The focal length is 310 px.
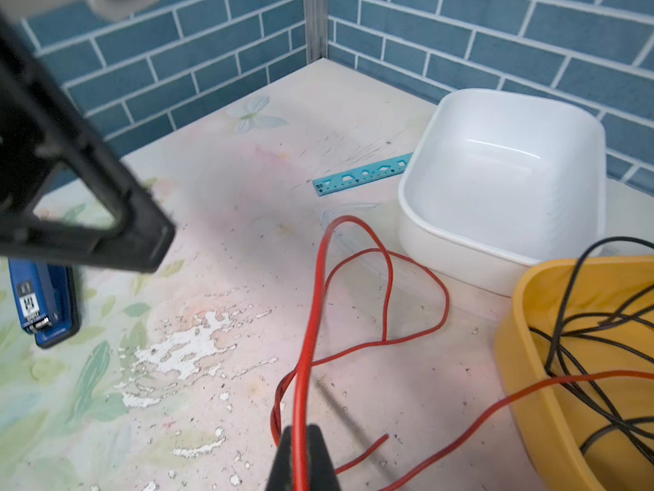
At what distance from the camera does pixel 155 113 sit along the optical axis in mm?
516

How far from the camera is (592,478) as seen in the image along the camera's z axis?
16.5 cm

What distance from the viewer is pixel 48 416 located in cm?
23.1

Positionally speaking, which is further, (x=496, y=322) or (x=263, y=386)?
(x=496, y=322)

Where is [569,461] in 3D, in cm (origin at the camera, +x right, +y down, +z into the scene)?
(12.9, 10.9, 17.2)

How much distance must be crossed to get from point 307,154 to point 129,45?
11.99 inches

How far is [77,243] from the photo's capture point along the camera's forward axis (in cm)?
7.3

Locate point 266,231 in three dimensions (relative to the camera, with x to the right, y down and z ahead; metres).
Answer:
(-0.072, -0.014, 0.359)

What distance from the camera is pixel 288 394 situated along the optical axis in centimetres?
24.8

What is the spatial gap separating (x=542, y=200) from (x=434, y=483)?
0.315m

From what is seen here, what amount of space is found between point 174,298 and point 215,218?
10.9 centimetres

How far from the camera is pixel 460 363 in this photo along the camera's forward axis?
268 millimetres

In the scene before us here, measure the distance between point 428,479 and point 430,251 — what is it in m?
0.174

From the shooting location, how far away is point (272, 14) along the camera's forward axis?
0.586 meters

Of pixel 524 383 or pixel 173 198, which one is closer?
pixel 524 383

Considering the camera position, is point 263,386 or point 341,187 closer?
point 263,386

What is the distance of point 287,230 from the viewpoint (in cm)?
36.0
